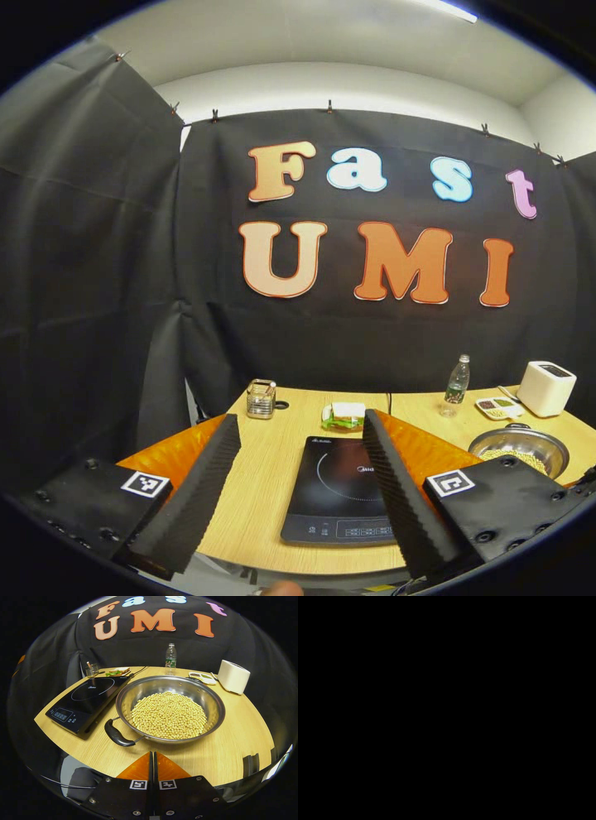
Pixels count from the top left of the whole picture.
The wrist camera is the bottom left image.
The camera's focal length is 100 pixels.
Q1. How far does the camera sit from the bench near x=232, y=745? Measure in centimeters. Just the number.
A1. 17.0

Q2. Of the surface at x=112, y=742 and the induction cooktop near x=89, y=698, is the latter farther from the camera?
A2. Yes

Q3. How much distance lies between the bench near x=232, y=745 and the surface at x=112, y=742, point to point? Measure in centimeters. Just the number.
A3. 30.4

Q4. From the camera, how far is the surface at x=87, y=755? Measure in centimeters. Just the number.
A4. 17.7

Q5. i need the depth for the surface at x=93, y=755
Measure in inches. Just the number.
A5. 7.1

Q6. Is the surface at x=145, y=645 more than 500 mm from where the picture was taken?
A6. Yes

